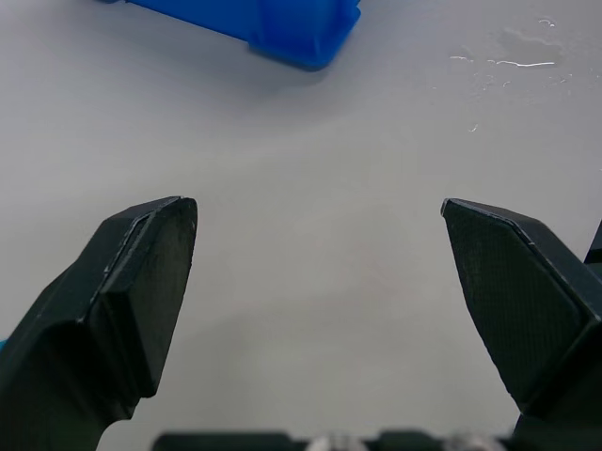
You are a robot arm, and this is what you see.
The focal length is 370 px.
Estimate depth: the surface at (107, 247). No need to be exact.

6 centimetres.

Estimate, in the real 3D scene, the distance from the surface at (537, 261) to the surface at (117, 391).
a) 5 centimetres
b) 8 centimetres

b)

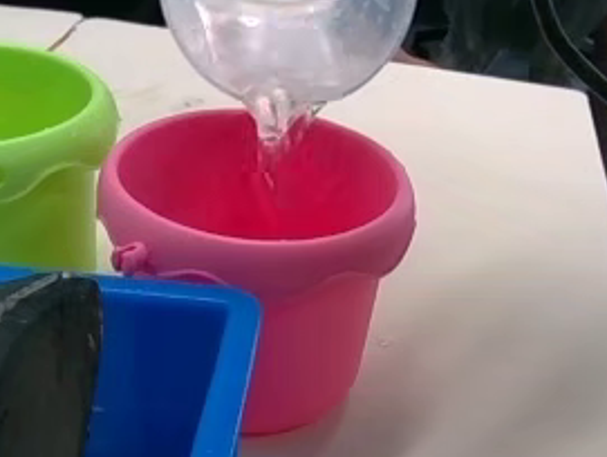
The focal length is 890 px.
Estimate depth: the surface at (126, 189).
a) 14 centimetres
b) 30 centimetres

b)

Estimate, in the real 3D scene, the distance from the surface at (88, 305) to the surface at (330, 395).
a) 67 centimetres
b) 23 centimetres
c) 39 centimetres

b)

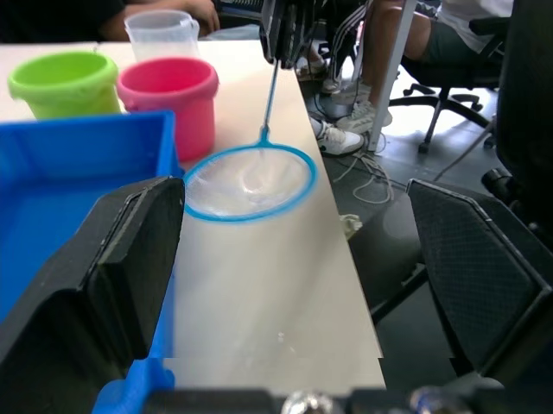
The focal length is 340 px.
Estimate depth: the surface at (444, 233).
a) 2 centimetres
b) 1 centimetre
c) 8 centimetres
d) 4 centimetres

c)

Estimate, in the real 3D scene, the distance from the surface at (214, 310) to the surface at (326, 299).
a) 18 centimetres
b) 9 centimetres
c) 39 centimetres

b)

